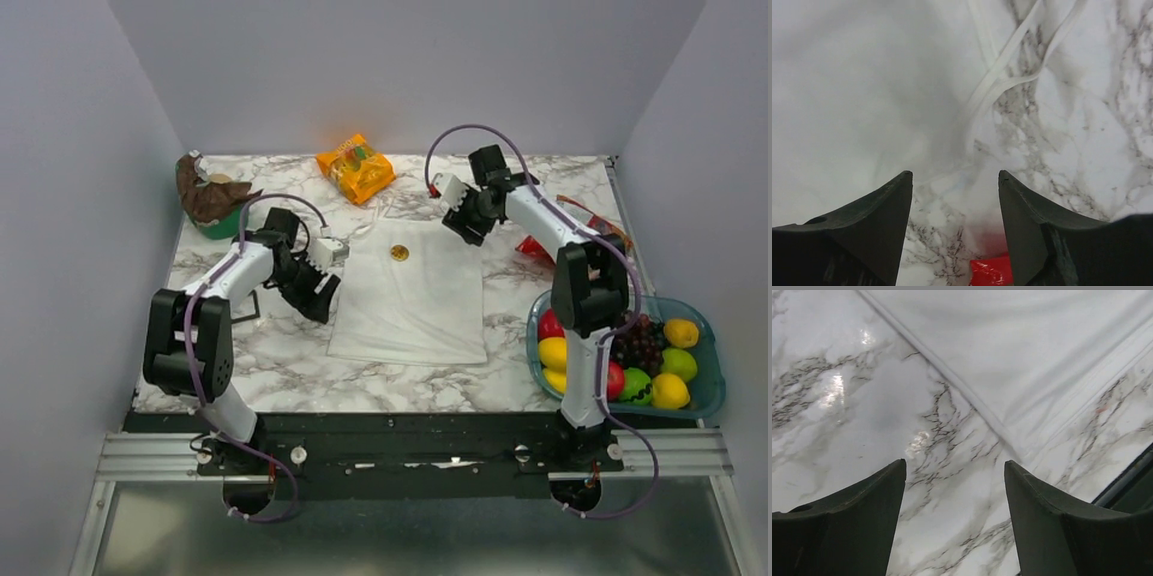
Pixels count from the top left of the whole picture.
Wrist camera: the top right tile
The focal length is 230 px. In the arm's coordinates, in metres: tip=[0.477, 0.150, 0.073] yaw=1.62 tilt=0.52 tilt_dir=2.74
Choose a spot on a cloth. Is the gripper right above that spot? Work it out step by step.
Cloth: pixel (861, 89)
Going straight down, the gripper lands at: (941, 142)
Gap right in the picture ≈ -0.055 m
Gap up in the picture ≈ 0.048 m
Picture right, in the arm's axes = (cos(yaw), sin(yaw)) = (cos(1.62), sin(1.62)) = (-0.049, 0.999)
Picture up, in the arm's axes = (-sin(yaw), cos(yaw)) = (-0.999, -0.049)
Move = gap right * picture right + gap up * picture up = -0.055 * (-0.049, 0.999) + 0.048 * (-0.999, -0.049) = (-0.045, -0.057) m
Goal = tip + move = (0.477, 0.150) + (-0.045, -0.057) = (0.432, 0.093) m
Distance to move = sqrt((-0.045)^2 + (-0.057)^2) = 0.073 m
Lined up (within 0.02 m)? 0.073 >= 0.02, so no
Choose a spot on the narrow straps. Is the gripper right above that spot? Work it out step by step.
Narrow straps: pixel (998, 70)
Going straight down, the gripper lands at: (941, 142)
Gap right in the picture ≈ 0.050 m
Gap up in the picture ≈ 0.058 m
Picture right, in the arm's axes = (cos(yaw), sin(yaw)) = (cos(1.62), sin(1.62)) = (-0.049, 0.999)
Picture up, in the arm's axes = (-sin(yaw), cos(yaw)) = (-0.999, -0.049)
Move = gap right * picture right + gap up * picture up = 0.050 * (-0.049, 0.999) + 0.058 * (-0.999, -0.049) = (-0.060, 0.047) m
Goal = tip + move = (0.477, 0.150) + (-0.060, 0.047) = (0.417, 0.197) m
Distance to move = sqrt((-0.060)^2 + 0.047^2) = 0.076 m
Lined up (within 0.02 m)? 0.076 >= 0.02, so no
